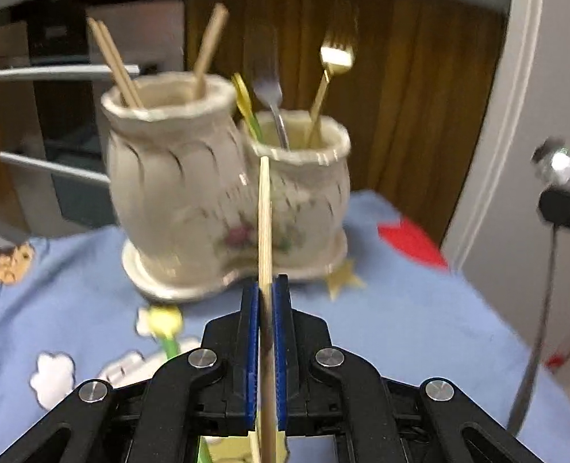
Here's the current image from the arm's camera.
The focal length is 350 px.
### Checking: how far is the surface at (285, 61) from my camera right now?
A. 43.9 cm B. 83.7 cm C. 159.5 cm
A

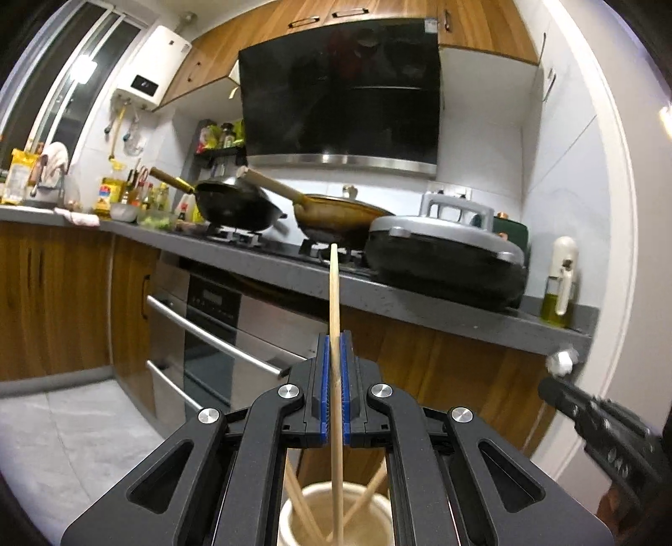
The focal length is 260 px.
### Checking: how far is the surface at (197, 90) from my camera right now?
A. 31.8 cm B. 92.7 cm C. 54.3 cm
B

